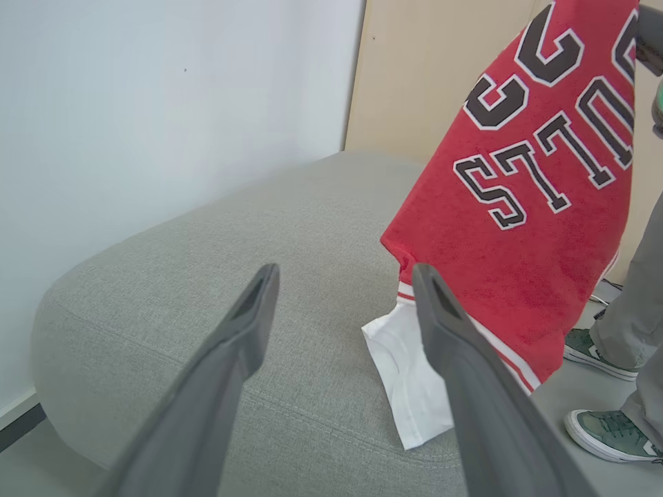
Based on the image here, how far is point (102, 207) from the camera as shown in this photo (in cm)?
56.9

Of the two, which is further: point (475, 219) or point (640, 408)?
point (640, 408)

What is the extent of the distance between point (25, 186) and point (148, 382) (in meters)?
0.339

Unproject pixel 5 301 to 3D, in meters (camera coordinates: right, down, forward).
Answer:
(-0.457, 0.074, 0.460)

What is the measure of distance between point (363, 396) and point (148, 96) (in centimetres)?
60.1

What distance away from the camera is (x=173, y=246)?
45.7 centimetres

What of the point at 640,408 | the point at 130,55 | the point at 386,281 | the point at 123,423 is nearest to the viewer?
the point at 123,423

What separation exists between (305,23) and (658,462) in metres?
1.384

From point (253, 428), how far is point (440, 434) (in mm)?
171

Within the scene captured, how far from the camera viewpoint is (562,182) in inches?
9.37

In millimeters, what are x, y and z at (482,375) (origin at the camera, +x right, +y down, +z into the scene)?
(37, 31, 78)

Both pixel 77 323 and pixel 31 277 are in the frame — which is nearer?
pixel 77 323

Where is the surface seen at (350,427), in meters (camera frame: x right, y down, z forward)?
(0.017, 0.161, 0.293)

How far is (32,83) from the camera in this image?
42.5 centimetres

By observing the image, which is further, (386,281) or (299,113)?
(299,113)

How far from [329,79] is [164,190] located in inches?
27.31

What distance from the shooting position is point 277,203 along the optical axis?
619 millimetres

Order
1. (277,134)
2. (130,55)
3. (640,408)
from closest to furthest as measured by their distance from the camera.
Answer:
(130,55)
(640,408)
(277,134)

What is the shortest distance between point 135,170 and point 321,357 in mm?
505

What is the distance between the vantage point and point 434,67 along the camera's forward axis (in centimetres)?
100.3

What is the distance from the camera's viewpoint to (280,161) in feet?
3.432

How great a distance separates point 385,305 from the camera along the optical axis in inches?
15.75

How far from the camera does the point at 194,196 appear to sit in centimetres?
76.7
